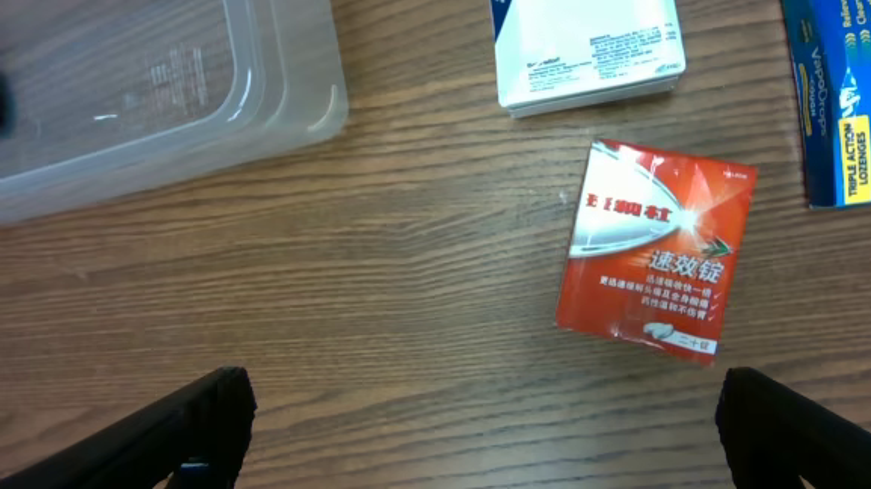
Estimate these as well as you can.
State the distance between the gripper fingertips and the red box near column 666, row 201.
Distance is 145 mm.

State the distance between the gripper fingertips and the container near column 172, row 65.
Distance is 312 mm.

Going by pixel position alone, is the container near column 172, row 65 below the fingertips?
No.

